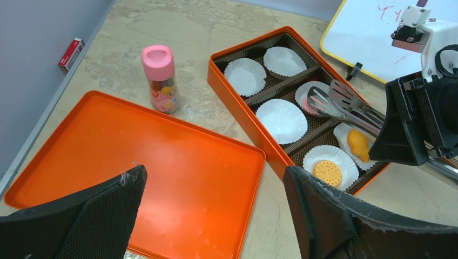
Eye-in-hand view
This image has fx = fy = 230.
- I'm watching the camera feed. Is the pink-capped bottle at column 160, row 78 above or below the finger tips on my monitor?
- In the camera image, the pink-capped bottle at column 160, row 78 is above the finger tips.
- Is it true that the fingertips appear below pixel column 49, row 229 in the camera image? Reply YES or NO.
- NO.
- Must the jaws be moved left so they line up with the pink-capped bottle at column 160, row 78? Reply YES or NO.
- YES
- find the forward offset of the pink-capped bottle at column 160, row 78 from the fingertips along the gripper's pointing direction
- 18.8 cm along the approach axis.
